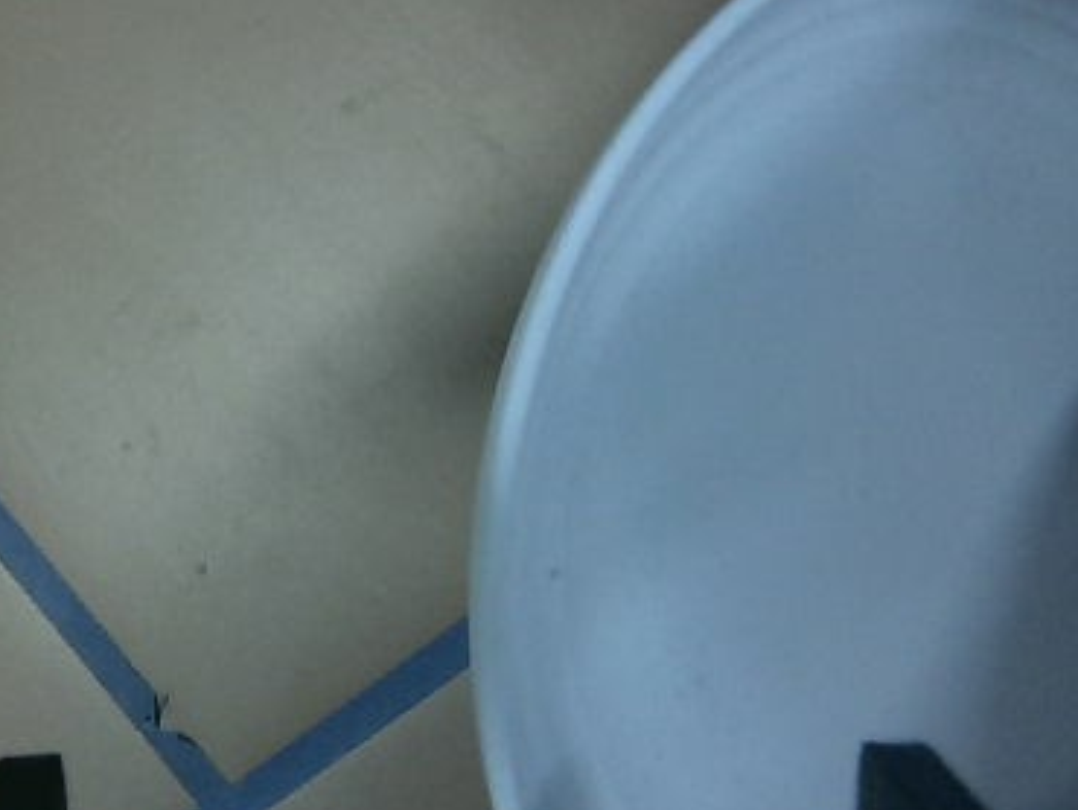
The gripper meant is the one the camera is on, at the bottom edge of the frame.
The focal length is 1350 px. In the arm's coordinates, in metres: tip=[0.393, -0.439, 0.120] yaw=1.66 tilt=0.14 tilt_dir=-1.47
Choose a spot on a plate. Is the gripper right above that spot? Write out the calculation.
Plate: pixel (881, 441)
Spot straight below the gripper: (499, 496)
Error right in the picture ≈ 0.076 m
Error up in the picture ≈ 0.015 m
Picture right, in the arm's axes = (cos(yaw), sin(yaw)) = (cos(1.66), sin(1.66)) = (-0.089, 0.996)
Picture up, in the arm's axes = (-sin(yaw), cos(yaw)) = (-0.996, -0.089)
Move = error right × picture right + error up × picture up = 0.076 × (-0.089, 0.996) + 0.015 × (-0.996, -0.089) = (-0.022, 0.074) m
Goal = tip + move = (0.393, -0.439) + (-0.022, 0.074) = (0.371, -0.365) m
Length of the move = √((-0.022)² + 0.074²) = 0.077 m
Lined up (within 0.02 m)? 0.077 ≥ 0.02, so no
